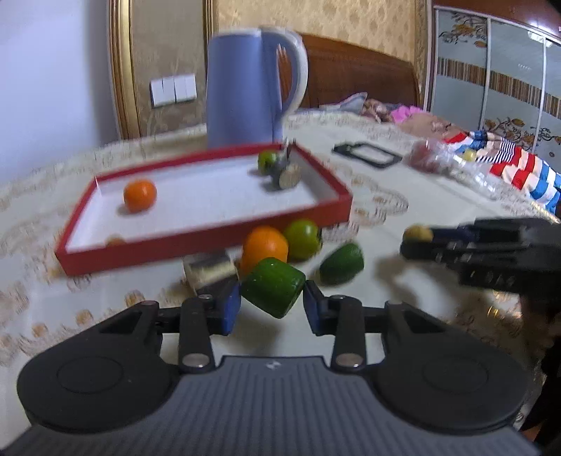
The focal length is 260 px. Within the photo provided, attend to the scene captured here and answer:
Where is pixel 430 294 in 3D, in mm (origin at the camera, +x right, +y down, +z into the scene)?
(139, 65, 194)

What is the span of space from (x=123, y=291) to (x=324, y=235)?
0.671 feet

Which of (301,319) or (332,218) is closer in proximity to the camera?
(301,319)

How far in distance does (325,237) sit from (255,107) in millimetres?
275

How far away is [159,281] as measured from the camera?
212mm

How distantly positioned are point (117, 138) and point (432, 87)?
352.8 centimetres

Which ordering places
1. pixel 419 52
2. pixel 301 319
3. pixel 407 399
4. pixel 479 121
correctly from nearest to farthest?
pixel 407 399, pixel 301 319, pixel 419 52, pixel 479 121

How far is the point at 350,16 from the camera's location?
4.136 ft

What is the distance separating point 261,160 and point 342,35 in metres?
1.484

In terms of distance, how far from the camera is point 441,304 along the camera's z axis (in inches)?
7.21

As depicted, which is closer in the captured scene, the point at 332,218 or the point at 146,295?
the point at 146,295

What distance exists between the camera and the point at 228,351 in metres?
0.161

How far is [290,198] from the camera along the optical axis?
332mm

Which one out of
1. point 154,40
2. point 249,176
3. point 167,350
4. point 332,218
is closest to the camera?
point 167,350

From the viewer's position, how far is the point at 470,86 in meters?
2.266

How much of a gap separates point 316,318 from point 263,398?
0.059m

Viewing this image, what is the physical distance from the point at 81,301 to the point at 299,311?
0.644 ft

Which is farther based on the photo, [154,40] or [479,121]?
[479,121]

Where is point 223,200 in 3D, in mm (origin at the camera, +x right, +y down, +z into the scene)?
(-63, -27, 326)

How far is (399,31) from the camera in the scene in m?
1.667

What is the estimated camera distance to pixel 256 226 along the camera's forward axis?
0.782ft

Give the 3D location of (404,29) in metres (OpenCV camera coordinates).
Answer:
(1.215, -1.785, 1.707)

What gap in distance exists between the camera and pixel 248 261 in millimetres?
195
